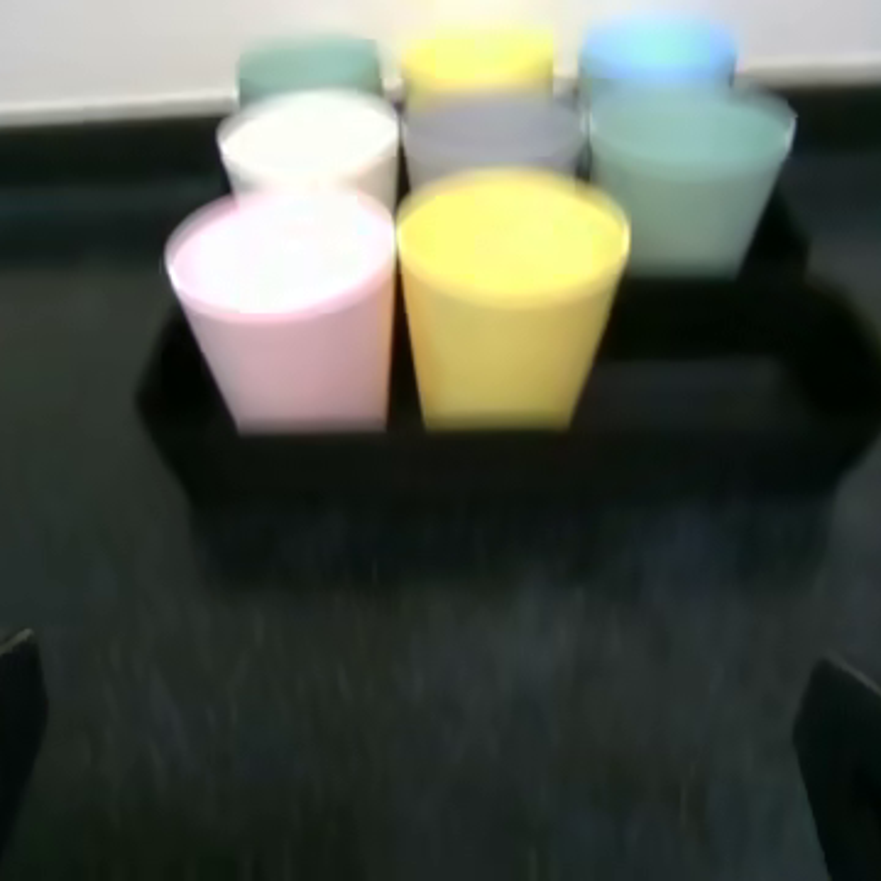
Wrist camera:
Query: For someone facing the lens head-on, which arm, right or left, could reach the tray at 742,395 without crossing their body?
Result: left
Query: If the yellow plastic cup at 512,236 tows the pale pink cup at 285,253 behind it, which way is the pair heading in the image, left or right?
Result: right
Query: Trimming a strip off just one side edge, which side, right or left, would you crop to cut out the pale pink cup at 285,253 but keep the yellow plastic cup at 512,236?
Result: left
